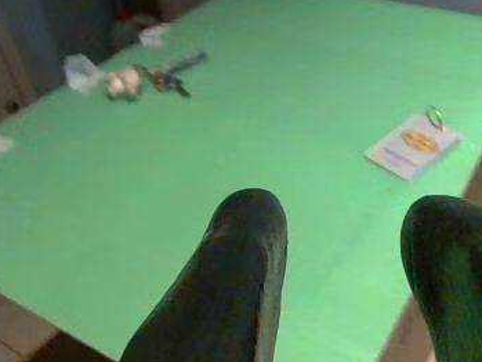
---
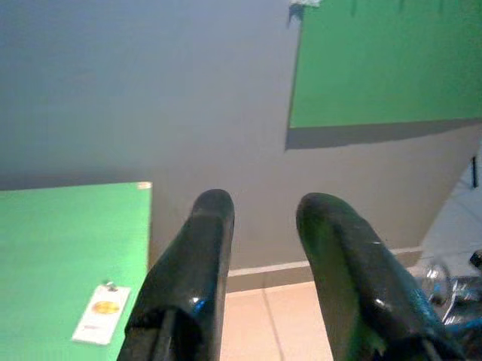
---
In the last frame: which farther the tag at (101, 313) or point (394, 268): the tag at (101, 313)
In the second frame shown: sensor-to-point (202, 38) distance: 0.561 m
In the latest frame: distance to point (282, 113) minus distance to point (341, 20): 0.103 m
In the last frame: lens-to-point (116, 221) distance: 0.602 m
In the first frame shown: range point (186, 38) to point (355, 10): 0.236 m
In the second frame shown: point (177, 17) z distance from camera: 0.533 m
